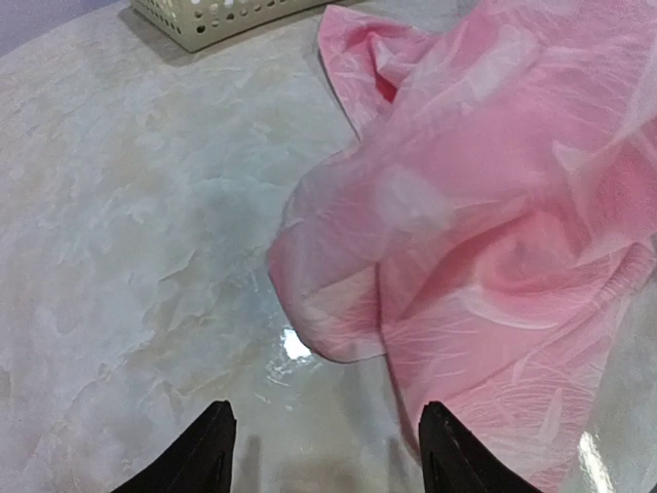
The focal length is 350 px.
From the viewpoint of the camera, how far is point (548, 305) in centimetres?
15.9

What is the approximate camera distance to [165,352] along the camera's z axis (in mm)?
152

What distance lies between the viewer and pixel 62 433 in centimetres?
12.5

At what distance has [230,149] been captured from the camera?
8.42 inches

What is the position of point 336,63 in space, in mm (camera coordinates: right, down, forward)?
(9, -148, 265)

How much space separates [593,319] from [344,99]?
0.224m

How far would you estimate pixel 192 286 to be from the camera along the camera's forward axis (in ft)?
0.557

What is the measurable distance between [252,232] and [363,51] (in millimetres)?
195

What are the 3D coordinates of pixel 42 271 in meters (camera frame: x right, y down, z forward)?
(-0.175, 0.019, 0.166)

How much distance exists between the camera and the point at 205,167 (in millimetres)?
206

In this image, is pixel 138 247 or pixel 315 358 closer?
pixel 315 358

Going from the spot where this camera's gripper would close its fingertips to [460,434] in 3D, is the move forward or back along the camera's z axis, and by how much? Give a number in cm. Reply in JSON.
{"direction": "back", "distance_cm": 2.2}

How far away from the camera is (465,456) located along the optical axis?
6.2 cm

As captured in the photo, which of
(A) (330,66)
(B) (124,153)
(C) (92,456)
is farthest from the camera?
(A) (330,66)

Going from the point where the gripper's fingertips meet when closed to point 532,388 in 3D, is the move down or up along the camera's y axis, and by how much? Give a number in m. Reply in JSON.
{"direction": "down", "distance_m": 0.022}

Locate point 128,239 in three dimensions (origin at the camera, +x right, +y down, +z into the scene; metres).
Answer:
(-0.114, -0.001, 0.180)

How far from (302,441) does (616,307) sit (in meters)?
0.201

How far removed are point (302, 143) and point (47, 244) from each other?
181 millimetres

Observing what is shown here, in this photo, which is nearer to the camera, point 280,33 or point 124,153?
point 124,153

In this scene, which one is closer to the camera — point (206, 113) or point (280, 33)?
point (206, 113)

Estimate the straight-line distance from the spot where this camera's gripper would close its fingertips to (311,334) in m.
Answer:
0.063

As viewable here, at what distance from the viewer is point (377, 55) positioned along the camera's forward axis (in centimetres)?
26.0

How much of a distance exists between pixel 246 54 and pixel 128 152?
13.4cm

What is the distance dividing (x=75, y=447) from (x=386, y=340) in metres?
0.168

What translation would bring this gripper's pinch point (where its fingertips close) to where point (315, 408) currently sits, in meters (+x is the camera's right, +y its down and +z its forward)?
(-0.005, 0.023, 0.053)

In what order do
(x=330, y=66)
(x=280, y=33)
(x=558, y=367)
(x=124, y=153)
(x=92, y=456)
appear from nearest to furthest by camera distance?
(x=92, y=456)
(x=558, y=367)
(x=124, y=153)
(x=330, y=66)
(x=280, y=33)

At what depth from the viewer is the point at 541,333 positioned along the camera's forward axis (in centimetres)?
15.5
